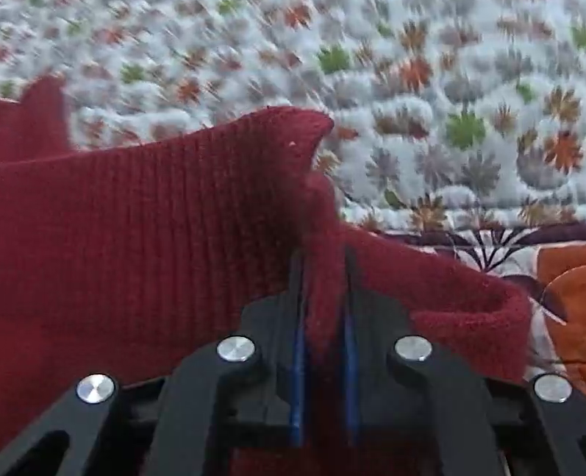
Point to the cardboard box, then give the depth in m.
I can't find the cardboard box in this picture.
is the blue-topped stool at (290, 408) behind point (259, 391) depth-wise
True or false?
I can't answer that: there isn't a blue-topped stool in the photo.
From this vantage point, how far off is point (56, 310), in m? No need to be exact.
0.16 m.
